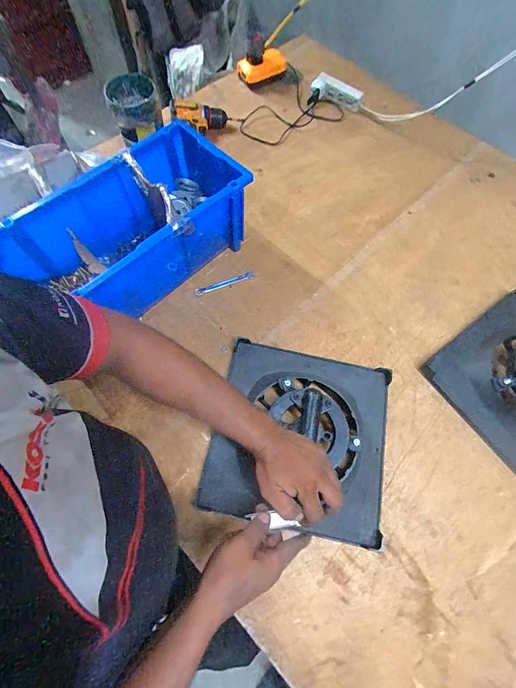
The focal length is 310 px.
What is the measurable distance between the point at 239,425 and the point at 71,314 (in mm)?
233

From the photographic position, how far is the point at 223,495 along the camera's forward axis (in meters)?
0.50

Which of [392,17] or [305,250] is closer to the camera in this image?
[305,250]

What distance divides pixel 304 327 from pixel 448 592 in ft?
1.59

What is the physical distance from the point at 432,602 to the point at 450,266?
24.51 inches

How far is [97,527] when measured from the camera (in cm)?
25.8

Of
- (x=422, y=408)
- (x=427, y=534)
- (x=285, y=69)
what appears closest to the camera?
(x=427, y=534)

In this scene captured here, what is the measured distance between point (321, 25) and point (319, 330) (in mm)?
903

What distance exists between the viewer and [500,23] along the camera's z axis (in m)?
0.75

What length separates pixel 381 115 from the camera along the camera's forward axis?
872 millimetres

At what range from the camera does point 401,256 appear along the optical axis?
0.69 meters

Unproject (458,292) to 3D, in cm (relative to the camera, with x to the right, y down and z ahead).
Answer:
(43.1, -11.0, 67.4)

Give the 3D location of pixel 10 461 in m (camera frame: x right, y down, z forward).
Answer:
(-0.154, 0.073, 0.195)

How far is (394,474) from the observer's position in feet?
1.79

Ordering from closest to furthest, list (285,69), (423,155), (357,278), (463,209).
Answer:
1. (357,278)
2. (463,209)
3. (423,155)
4. (285,69)

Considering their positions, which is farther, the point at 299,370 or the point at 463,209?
the point at 463,209

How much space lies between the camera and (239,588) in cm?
33.4

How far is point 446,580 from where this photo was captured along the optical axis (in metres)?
0.49

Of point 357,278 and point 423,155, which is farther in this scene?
point 423,155

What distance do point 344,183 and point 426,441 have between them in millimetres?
613

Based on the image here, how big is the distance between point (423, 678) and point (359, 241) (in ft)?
2.48

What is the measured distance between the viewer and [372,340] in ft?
2.06

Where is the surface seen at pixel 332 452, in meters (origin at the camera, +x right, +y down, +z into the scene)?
(0.116, 0.171, 0.493)
